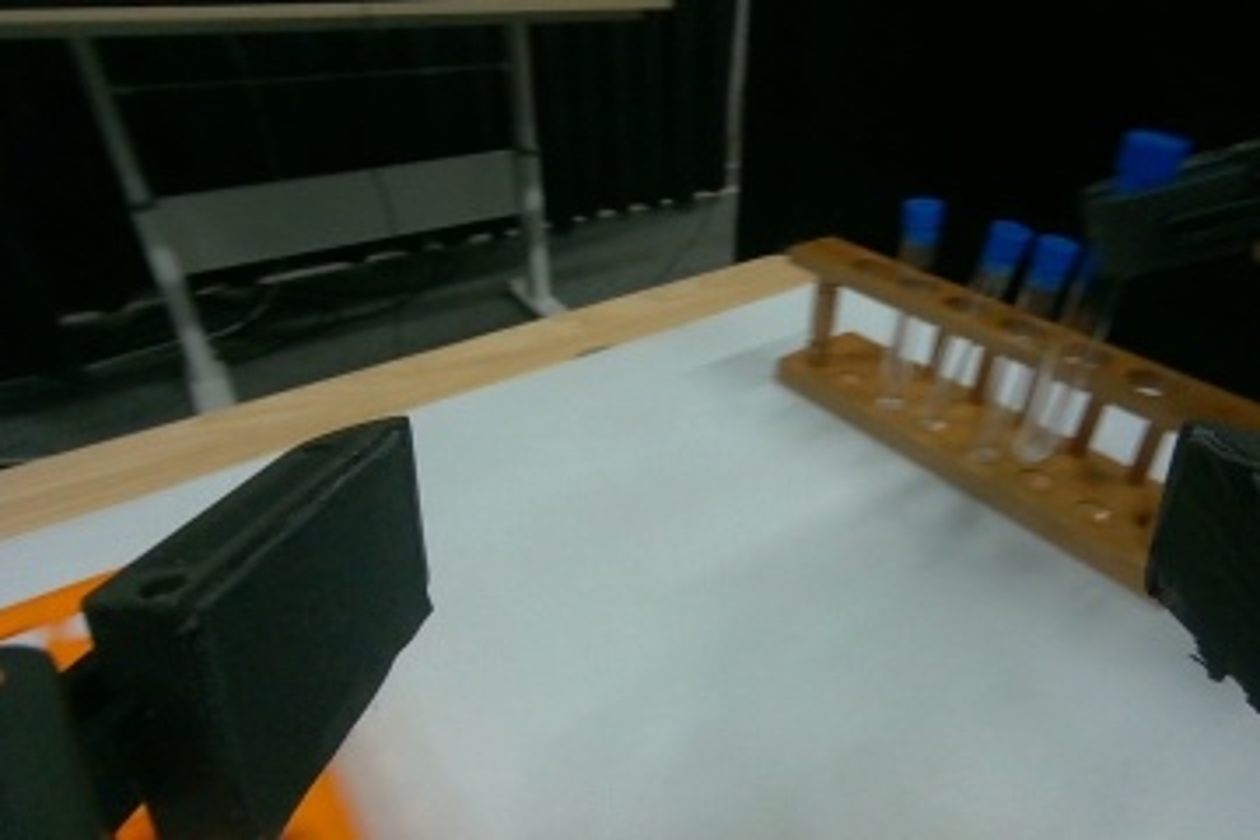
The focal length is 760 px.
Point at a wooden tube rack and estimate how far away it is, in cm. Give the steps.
Position in the image: (1083, 498)
Endpoints: (975, 494), (1045, 318)
Span in the image = √((1045 - 975)² + (494 - 318)²) = 189 px
Physical span ≈ 9.0 cm
Depth = focal length × physical span / span in the image = 760 × 9.0 / 189 = 36.2 cm
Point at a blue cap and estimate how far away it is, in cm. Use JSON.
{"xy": [1153, 148], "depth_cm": 22.1}
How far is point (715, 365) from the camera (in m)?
0.478
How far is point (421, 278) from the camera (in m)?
2.053
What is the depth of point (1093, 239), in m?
0.231
